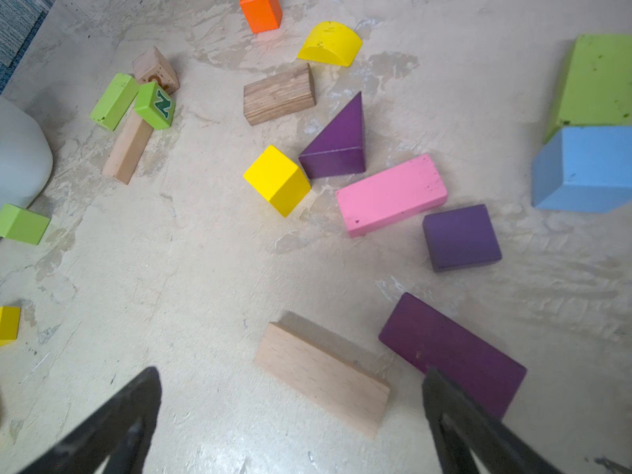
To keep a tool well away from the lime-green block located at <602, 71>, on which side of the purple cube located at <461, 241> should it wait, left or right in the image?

Left.

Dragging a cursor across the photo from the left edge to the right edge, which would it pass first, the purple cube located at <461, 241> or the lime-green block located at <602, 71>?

The purple cube.

